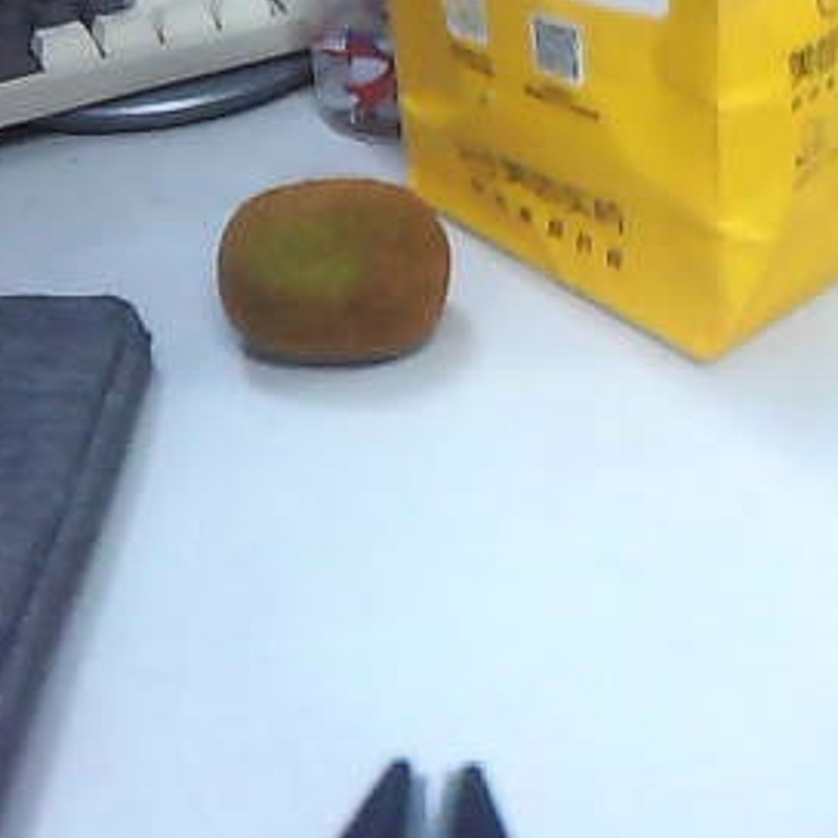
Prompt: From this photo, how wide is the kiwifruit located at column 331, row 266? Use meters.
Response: 0.069 meters

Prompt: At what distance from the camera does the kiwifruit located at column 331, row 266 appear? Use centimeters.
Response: 41.4 centimeters

